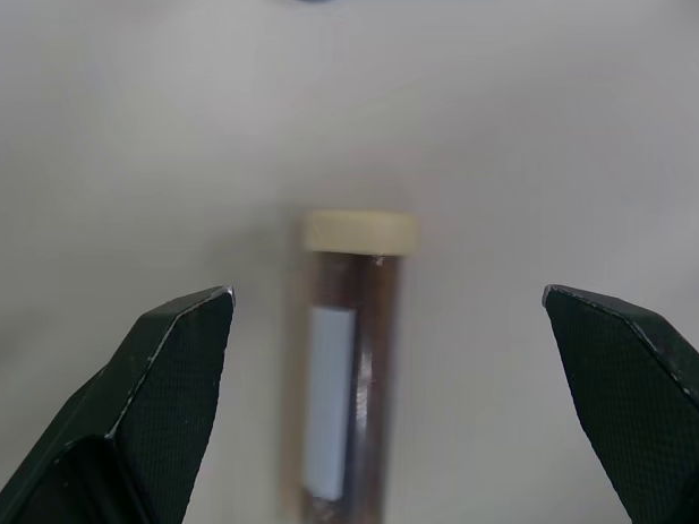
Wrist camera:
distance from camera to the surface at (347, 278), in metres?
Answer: 0.143 m from the camera.
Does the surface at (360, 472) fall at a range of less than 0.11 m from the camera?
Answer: No
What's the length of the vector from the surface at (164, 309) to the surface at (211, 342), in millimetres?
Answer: Best guess: 12 mm.
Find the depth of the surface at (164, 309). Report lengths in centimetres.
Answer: It's about 7.9 cm away.
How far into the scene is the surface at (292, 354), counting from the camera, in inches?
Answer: Close to 6.3 in.
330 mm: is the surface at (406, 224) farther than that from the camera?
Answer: No
